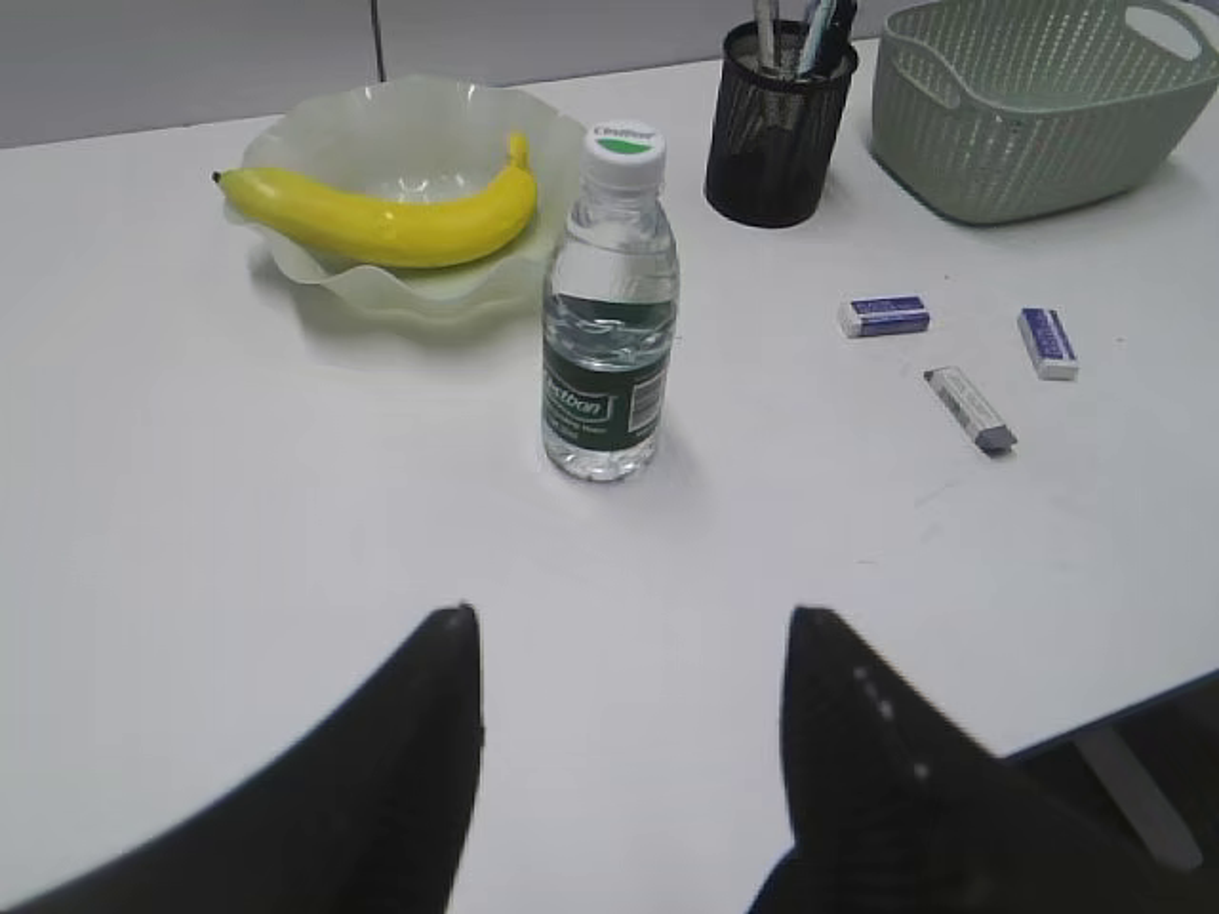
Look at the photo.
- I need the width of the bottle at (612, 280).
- 5.4 cm.
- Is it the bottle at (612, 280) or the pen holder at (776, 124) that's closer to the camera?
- The bottle.
